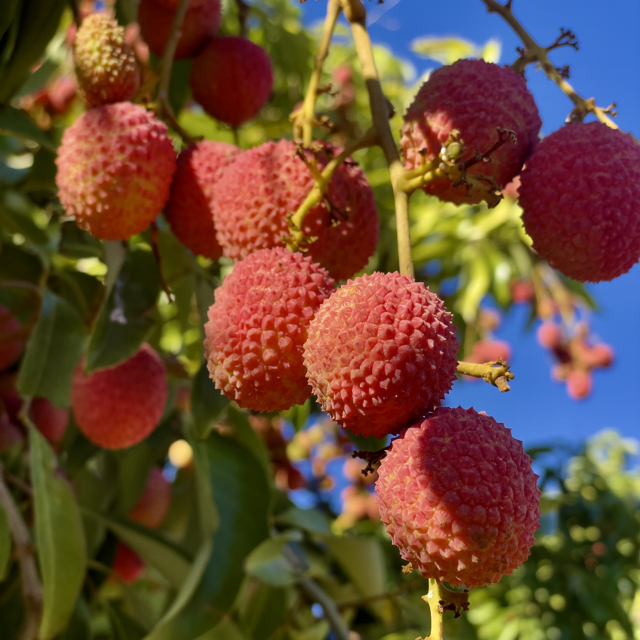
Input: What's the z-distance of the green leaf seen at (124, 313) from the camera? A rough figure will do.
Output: 32 cm.
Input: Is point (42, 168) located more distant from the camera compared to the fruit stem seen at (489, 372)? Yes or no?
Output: Yes.
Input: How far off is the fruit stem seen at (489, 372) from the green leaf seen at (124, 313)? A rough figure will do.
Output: 14 cm.
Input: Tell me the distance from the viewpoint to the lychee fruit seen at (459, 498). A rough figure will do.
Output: 20 cm.
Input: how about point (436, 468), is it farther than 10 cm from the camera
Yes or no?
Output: Yes.
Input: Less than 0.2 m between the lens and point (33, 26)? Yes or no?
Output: No.
